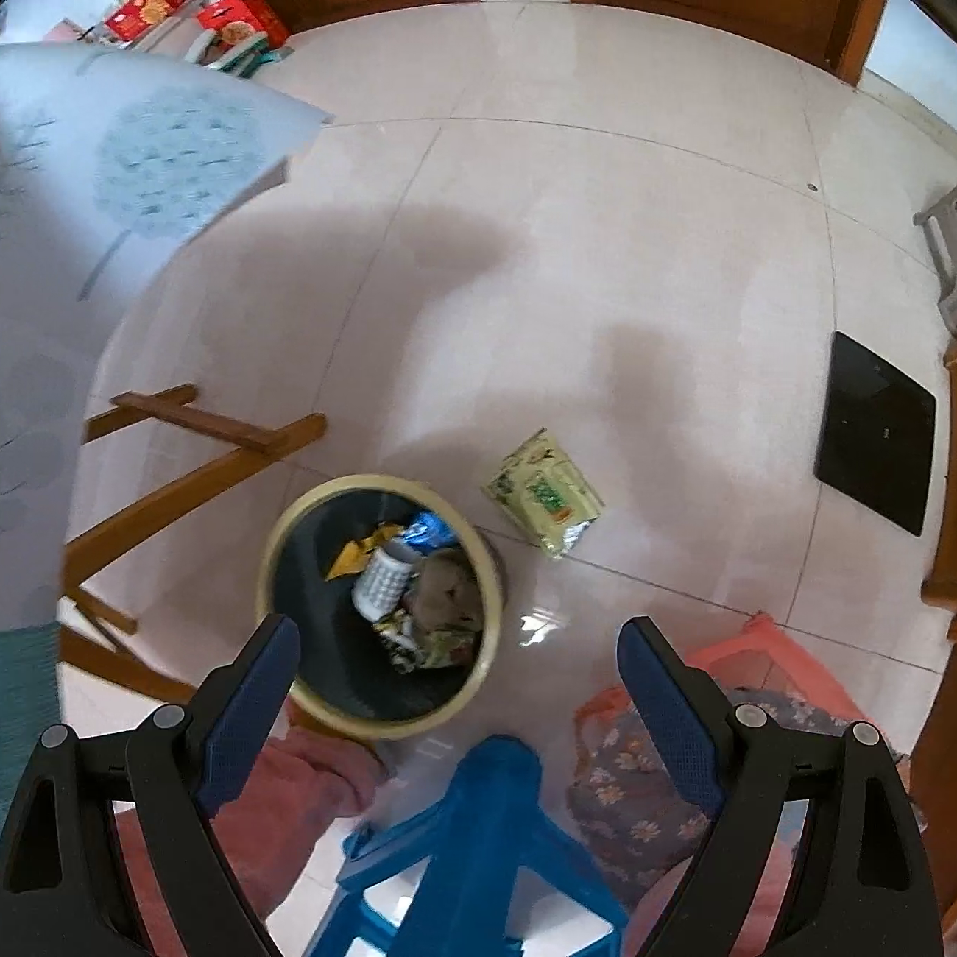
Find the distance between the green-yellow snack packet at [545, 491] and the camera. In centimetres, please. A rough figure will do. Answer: The depth is 59 cm.
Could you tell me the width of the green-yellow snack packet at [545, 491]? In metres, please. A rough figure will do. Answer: About 0.14 m, judging by the image.
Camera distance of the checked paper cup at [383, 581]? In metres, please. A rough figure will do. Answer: It's about 0.52 m away.
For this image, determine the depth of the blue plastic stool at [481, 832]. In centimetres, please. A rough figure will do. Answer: Maybe 41 cm.
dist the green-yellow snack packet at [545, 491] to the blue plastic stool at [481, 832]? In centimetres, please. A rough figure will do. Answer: Roughly 43 cm in a straight line.
